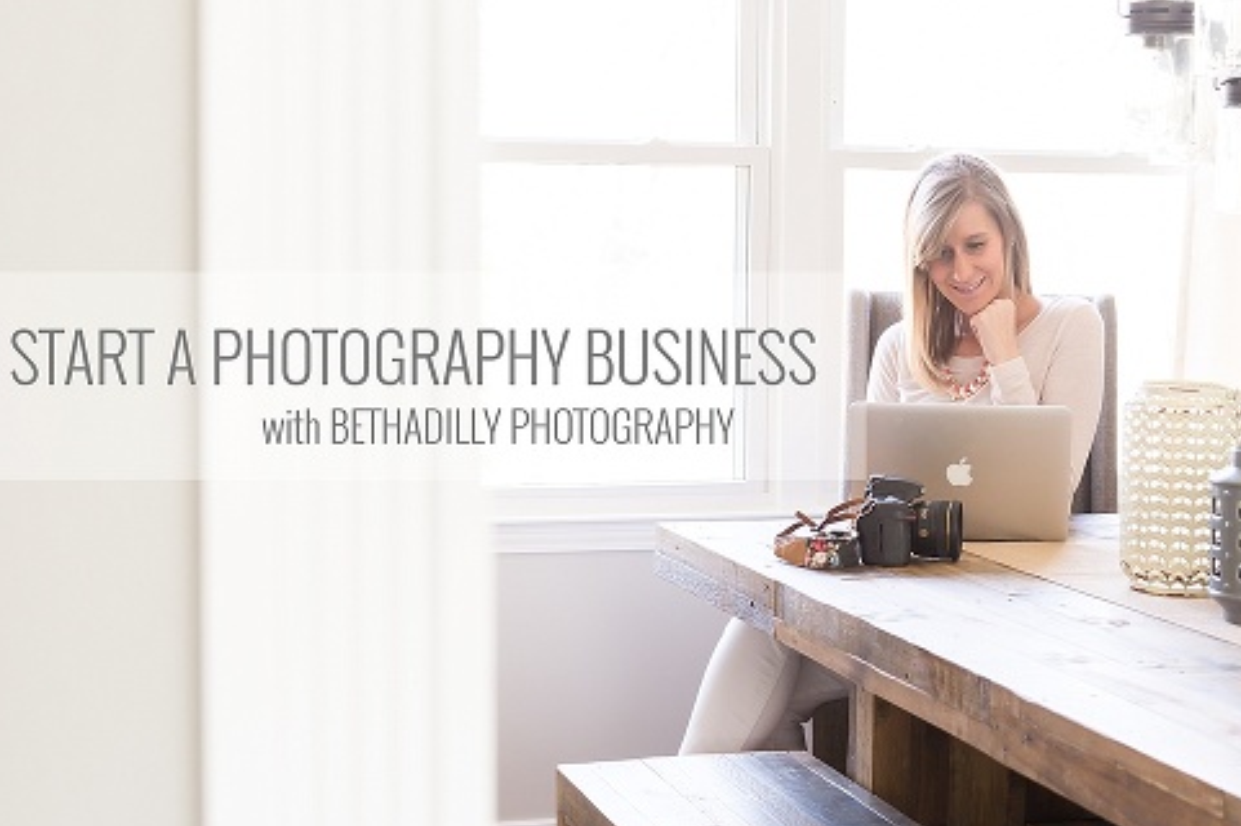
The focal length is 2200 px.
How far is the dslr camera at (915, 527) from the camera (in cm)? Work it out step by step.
Endpoints: (855, 522), (963, 522)
Actual size ≈ 15.0 cm
Size in pixels = 963 - 855 = 108 px
Depth = focal length * actual size / size in pixels = 2200 * 15.0 / 108 = 305.6 cm
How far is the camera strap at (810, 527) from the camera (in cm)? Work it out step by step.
Endpoints: (792, 565), (863, 496)
Actual size ≈ 13.1 cm
Size in pixels = sqrt((863 - 792)^2 + (565 - 496)^2) = 99 px
Depth = focal length * actual size / size in pixels = 2200 * 13.1 / 99 = 291.1 cm
